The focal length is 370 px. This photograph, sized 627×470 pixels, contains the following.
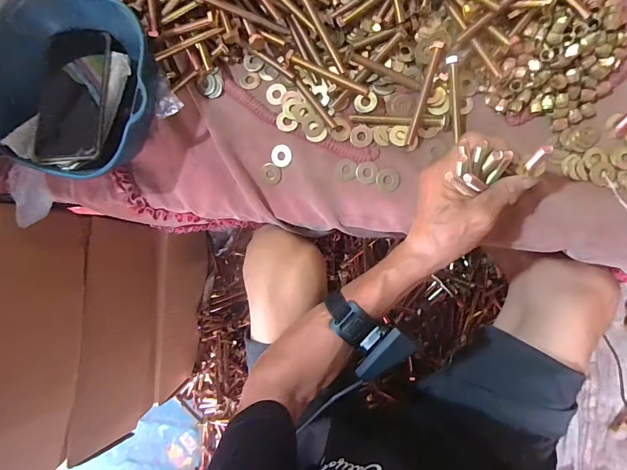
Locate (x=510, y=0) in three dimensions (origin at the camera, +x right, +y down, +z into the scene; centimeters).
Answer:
(18.7, -22.3, 35.5)

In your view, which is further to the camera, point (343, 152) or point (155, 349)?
point (155, 349)

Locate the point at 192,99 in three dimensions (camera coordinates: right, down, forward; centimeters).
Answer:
(-14.4, -16.0, 42.9)

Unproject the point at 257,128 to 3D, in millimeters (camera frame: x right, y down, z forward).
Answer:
(-66, -125, 426)

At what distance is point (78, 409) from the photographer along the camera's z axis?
51.6 centimetres

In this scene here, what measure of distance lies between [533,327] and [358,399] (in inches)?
13.14

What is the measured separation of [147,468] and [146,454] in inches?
1.55

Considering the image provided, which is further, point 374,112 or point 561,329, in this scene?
point 561,329

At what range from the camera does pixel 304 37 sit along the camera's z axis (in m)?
0.407

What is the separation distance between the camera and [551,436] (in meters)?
0.496

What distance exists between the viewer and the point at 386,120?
0.408 meters

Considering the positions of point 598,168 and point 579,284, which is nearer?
point 598,168

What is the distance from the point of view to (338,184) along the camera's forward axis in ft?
1.394

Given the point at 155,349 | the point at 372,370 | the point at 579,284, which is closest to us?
the point at 372,370

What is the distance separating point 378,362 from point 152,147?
1.170 feet

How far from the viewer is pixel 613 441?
816mm

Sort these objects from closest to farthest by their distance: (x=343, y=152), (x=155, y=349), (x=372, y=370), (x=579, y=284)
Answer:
(x=372, y=370), (x=343, y=152), (x=579, y=284), (x=155, y=349)

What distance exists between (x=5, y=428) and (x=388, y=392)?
22.74 inches

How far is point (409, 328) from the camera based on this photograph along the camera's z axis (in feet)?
2.269

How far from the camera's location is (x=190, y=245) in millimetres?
811

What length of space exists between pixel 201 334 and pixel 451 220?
68.8 cm

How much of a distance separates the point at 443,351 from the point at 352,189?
0.419m

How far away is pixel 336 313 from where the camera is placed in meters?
0.374
